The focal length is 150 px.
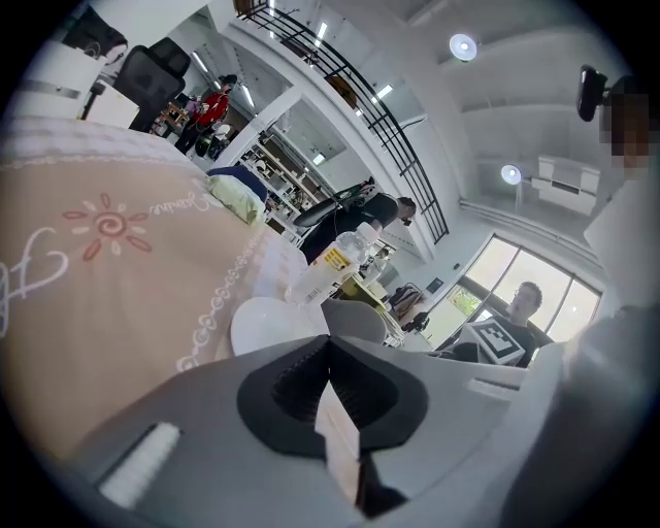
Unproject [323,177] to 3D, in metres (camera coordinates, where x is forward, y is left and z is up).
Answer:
(2.979, 0.142, 1.722)

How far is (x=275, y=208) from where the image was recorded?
10.107ft

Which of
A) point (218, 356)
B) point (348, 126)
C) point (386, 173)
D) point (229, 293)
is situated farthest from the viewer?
point (386, 173)

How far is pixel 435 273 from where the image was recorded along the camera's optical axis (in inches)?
151.74

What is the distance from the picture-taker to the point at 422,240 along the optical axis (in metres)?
3.904

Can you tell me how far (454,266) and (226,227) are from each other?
488.3cm

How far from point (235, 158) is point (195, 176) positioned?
2.541m

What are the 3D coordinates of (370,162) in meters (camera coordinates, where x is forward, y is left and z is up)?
(2.723, -0.799, 1.957)

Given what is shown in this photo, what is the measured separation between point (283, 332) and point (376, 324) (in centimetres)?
53.0

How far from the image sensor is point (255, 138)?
6.559 feet

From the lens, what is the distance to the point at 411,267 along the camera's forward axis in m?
4.423

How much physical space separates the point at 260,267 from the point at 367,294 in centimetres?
148.0

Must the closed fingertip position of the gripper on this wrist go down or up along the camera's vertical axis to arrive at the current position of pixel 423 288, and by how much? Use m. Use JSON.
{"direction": "down", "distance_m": 0.691}

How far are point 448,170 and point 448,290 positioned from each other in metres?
3.270

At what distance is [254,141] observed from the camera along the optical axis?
6.751 feet

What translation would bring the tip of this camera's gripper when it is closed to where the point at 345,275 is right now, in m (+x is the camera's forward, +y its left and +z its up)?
(0.138, -0.017, 0.030)

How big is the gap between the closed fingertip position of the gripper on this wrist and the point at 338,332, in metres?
0.584

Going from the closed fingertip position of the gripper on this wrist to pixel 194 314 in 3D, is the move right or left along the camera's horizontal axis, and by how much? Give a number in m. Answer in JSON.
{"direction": "left", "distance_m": 0.136}

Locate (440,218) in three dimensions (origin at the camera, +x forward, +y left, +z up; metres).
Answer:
(3.908, -3.229, 1.266)

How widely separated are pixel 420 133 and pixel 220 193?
4.400 m

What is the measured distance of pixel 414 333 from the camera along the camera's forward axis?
331.4 cm

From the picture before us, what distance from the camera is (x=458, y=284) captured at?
3.504 meters

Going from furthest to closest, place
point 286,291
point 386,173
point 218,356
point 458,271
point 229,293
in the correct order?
point 458,271 > point 386,173 > point 286,291 > point 229,293 > point 218,356

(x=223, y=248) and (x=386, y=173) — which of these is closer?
(x=223, y=248)

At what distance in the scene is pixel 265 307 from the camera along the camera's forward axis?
0.673ft

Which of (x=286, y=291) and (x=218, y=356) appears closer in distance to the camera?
(x=218, y=356)

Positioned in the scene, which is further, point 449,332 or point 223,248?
point 449,332
